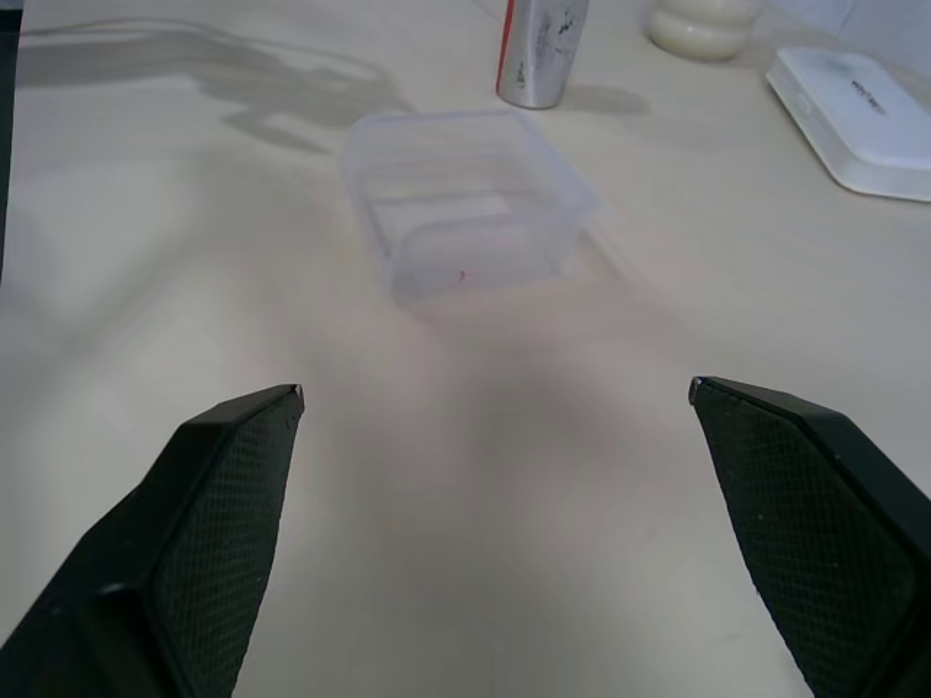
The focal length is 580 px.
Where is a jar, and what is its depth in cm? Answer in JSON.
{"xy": [703, 29], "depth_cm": 51.5}
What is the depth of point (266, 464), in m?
0.09
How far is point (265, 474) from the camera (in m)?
0.08
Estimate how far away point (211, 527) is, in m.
0.07
